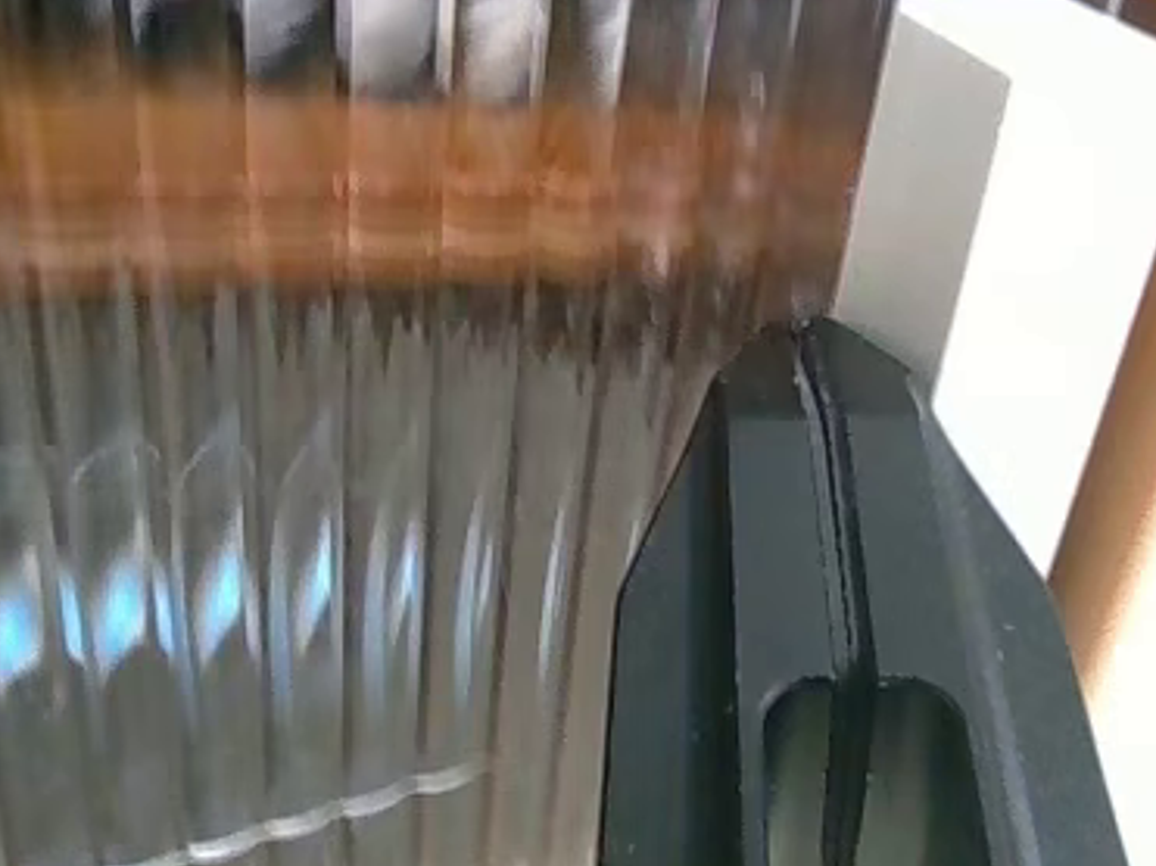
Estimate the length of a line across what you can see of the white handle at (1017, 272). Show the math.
Actual size: about 2.3 cm
Endpoints: (851, 217), (1134, 311)
Apparent size = sqrt((1134 - 851)^2 + (311 - 217)^2) = 298 px
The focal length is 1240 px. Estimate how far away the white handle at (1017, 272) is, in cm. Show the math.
Depth = focal length * actual size / apparent size = 1240 * 2.3 / 298 = 9.6 cm
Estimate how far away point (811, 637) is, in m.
0.072
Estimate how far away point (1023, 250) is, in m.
0.096
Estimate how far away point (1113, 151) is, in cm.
9.5
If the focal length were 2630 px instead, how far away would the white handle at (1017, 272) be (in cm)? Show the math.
Depth = focal length * actual size / apparent size = 2630 * 2.3 / 298 = 20.3 cm
